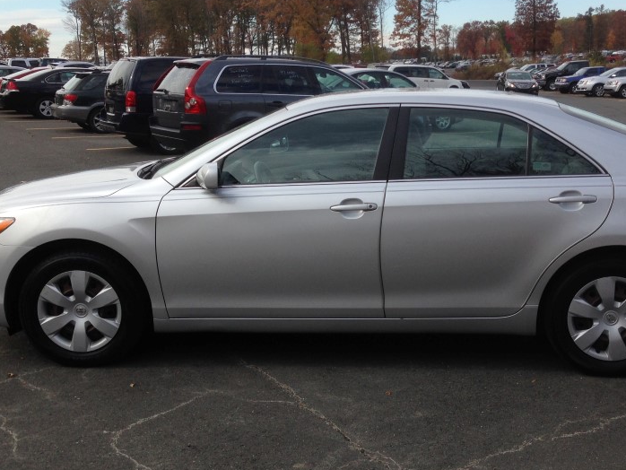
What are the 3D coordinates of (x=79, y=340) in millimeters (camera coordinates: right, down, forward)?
(-1354, 612, 5287)

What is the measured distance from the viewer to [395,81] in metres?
22.5

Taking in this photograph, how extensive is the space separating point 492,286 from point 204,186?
5.71 ft

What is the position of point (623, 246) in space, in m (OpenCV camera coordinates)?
(1.72, 0.06, 4.84)

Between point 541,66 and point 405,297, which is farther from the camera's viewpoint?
point 541,66

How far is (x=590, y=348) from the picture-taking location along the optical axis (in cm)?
493

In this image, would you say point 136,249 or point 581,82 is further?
point 581,82

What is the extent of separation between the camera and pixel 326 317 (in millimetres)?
5098

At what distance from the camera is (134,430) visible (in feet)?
14.6

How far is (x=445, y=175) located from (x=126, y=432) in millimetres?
2200

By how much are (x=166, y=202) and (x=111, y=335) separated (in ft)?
2.76

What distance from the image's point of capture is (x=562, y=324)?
4.92 metres

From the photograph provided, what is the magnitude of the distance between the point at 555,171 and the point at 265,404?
6.80 feet

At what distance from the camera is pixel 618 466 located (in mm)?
3909

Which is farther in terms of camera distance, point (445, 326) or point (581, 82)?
point (581, 82)

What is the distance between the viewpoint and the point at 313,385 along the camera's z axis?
5.00 metres

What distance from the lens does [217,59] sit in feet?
47.5

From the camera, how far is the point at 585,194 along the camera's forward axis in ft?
16.0

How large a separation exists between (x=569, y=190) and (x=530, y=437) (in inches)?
56.6

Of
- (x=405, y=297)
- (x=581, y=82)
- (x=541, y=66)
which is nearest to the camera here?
(x=405, y=297)

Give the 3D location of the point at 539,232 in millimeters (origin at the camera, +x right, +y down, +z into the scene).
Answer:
(1254, -12, 4870)

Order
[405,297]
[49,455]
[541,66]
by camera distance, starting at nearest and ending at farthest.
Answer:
[49,455]
[405,297]
[541,66]

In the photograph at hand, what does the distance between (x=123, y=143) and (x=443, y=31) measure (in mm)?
62977
